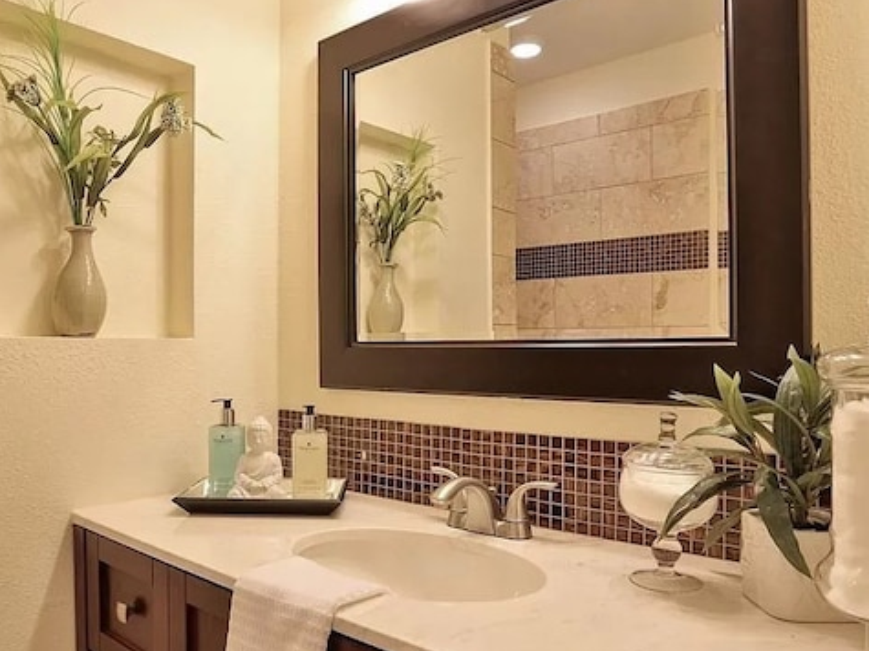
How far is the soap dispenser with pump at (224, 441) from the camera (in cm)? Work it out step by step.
Opposite edges: (225, 398), (225, 496)
Physical size ≈ 20.5 cm
Size in the image = 496 − 398 = 98 px
Focal length ≈ 700 px
Distance from the camera = focal length × physical size ÷ size in the image = 700 × 20.5 ÷ 98 = 146.4 cm
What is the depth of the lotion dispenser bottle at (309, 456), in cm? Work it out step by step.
Opposite edges: (309, 404), (309, 497)
Physical size ≈ 18.7 cm
Size in the image = 497 − 404 = 93 px
Distance from the camera = focal length × physical size ÷ size in the image = 700 × 18.7 ÷ 93 = 140.8 cm
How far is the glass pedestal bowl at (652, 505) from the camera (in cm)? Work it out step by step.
Opposite edges: (663, 412), (686, 593)
Physical size ≈ 24.7 cm
Size in the image = √((686 − 663)² + (593 − 412)²) = 182 px
Distance from the camera = focal length × physical size ÷ size in the image = 700 × 24.7 ÷ 182 = 95.0 cm
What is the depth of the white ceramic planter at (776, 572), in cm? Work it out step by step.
Opposite edges: (745, 511), (850, 621)
Physical size ≈ 17.8 cm
Size in the image = √((850 − 745)² + (621 − 511)²) = 152 px
Distance from the camera = focal length × physical size ÷ size in the image = 700 × 17.8 ÷ 152 = 82.0 cm
